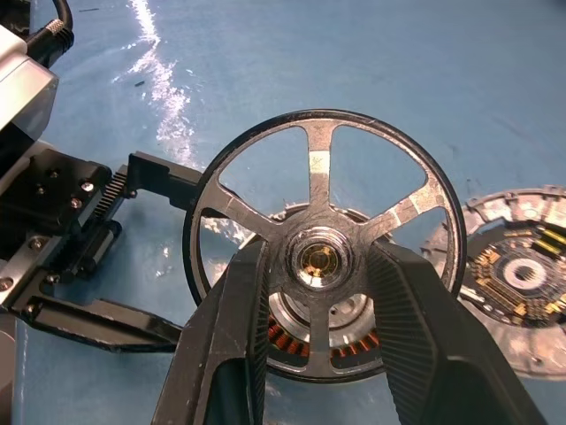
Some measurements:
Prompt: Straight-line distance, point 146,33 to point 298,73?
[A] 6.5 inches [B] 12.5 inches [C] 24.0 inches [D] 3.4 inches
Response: A

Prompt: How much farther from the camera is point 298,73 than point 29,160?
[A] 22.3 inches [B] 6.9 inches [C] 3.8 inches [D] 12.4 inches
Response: B

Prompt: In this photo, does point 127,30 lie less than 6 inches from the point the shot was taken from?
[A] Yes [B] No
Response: B

